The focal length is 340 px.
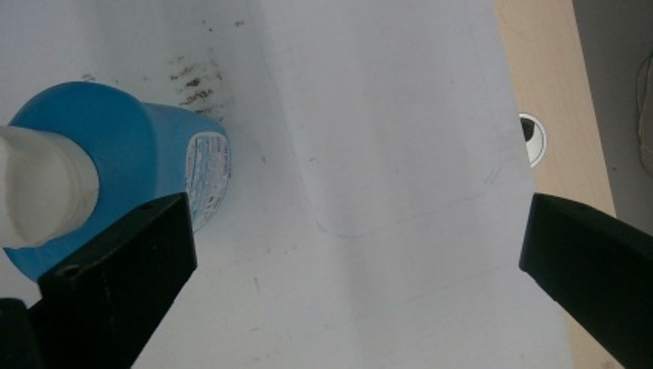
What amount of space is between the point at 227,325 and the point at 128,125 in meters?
0.223

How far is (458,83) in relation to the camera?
0.291m

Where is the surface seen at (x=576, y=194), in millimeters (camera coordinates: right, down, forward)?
(251, 10, 332)

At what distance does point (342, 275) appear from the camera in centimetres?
29.4

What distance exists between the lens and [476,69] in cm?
29.2

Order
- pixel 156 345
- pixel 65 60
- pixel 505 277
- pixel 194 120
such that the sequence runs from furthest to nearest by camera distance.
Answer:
pixel 505 277 → pixel 156 345 → pixel 65 60 → pixel 194 120

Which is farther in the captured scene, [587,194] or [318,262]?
[587,194]

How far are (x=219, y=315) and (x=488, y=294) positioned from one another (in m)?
0.243

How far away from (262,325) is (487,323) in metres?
0.207

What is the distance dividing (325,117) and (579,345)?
1.100 ft

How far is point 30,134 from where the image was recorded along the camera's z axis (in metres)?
0.089

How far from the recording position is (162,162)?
0.414 feet

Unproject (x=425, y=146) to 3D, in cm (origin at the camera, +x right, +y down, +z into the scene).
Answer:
(8.7, -3.3, 29.2)

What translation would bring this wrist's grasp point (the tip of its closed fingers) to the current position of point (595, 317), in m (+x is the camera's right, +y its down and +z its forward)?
(0.052, 0.024, -0.037)

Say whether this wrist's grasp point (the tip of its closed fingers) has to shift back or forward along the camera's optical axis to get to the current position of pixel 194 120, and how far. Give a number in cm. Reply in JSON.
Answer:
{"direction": "forward", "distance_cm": 8.2}

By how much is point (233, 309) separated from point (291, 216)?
95 millimetres

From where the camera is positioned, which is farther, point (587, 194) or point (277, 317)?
point (587, 194)

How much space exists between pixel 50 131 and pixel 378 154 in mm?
226

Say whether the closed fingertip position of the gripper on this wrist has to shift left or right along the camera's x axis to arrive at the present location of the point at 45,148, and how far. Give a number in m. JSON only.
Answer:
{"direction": "left", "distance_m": 0.084}

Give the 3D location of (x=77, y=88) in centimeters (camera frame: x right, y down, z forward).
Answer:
(-8.5, -3.3, 11.4)

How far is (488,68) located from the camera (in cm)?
29.3

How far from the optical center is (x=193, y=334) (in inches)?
11.21

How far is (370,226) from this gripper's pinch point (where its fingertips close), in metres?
0.185

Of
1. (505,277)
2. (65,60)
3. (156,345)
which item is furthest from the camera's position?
(505,277)

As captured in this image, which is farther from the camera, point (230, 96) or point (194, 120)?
point (230, 96)

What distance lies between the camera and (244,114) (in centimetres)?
27.5

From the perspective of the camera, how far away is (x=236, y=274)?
284mm
